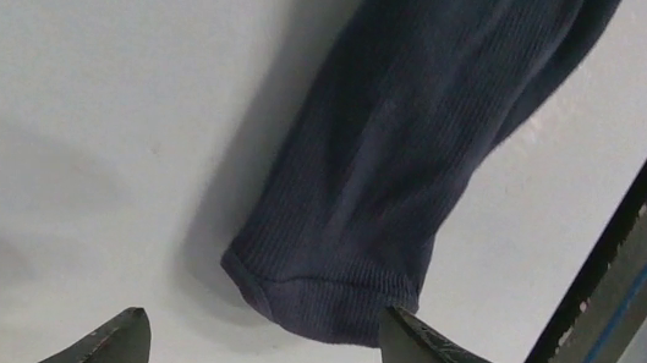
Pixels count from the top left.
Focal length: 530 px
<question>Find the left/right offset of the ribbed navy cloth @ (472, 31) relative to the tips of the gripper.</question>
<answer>right by 6.6 centimetres</answer>
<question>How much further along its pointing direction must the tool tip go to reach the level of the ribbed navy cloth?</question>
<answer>about 7.9 centimetres</answer>
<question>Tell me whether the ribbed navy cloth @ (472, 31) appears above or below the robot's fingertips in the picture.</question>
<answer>above</answer>
